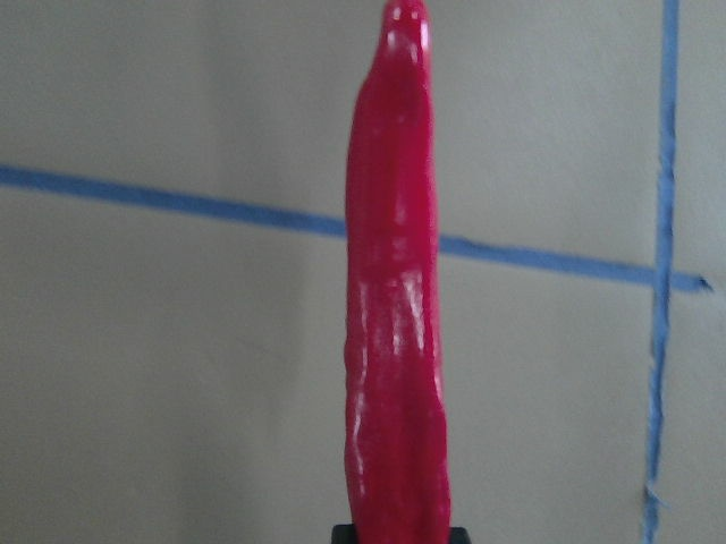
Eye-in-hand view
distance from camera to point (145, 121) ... 29.0 centimetres
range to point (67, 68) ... 29.0 centimetres
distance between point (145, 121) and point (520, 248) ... 22.0 centimetres
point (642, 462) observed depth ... 28.8 centimetres
